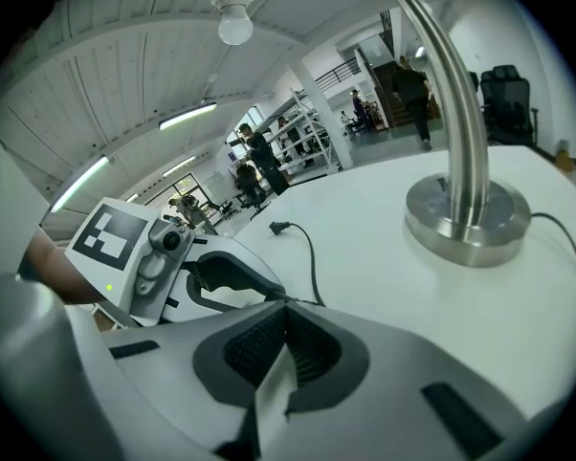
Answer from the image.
- Now determine: the spot at (x=353, y=240) or the spot at (x=386, y=117), which is farther from the camera? Use a full sentence.
- Of the spot at (x=353, y=240) and the spot at (x=386, y=117), the one farther from the camera is the spot at (x=386, y=117).
- For my depth test, please say which of the spot at (x=408, y=273) and the spot at (x=209, y=269) is the farther object. Use a full sentence.
- Comparing the spot at (x=408, y=273) with the spot at (x=209, y=269), the object at greater depth is the spot at (x=209, y=269).
- Please compute the straight-line distance between the spot at (x=376, y=318) and the spot at (x=408, y=273). A rough figure will do. Use a full sentence.
- Going straight from the spot at (x=376, y=318) to the spot at (x=408, y=273) covers 52 millimetres.
- Which of these two is further from the camera: the spot at (x=400, y=193), the spot at (x=392, y=165)? Use a full sentence.
- Comparing the spot at (x=392, y=165) and the spot at (x=400, y=193), the more distant object is the spot at (x=392, y=165).
- What is the depth value of the spot at (x=376, y=318)? A rough figure will do. Use a full sentence.
- The spot at (x=376, y=318) has a depth from the camera of 97 millimetres.
- If you measured straight from the spot at (x=386, y=117) to the spot at (x=392, y=165) with a ruler, what would you get? A rough figure will do. Use a full sentence.
- The spot at (x=386, y=117) and the spot at (x=392, y=165) are 4363 millimetres apart.
- how far away is the spot at (x=400, y=193) from the spot at (x=353, y=240)
A rough figure will do. Use a full sentence.
- The real-world distance between the spot at (x=353, y=240) and the spot at (x=400, y=193) is approximately 121 millimetres.
